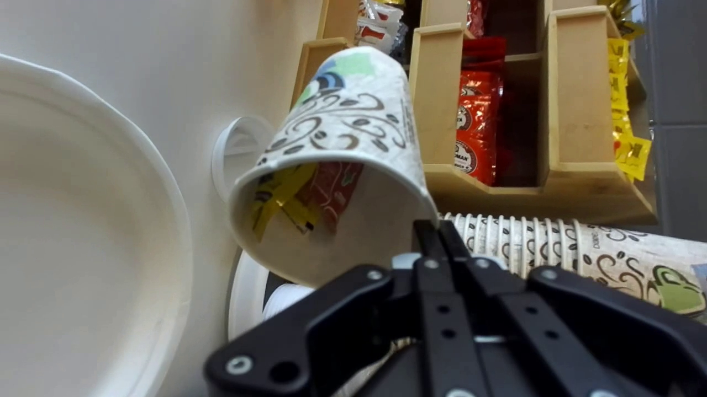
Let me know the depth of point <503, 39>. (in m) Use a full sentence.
Point <503, 39> is at a depth of 0.408 meters.
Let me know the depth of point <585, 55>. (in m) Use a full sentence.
Point <585, 55> is at a depth of 0.371 meters.
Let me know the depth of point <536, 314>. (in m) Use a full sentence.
Point <536, 314> is at a depth of 0.095 meters.
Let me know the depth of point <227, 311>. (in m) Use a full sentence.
Point <227, 311> is at a depth of 0.355 meters.
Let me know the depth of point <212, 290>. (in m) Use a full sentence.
Point <212, 290> is at a depth of 0.334 meters.
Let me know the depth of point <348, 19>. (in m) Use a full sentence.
Point <348, 19> is at a depth of 0.490 meters.
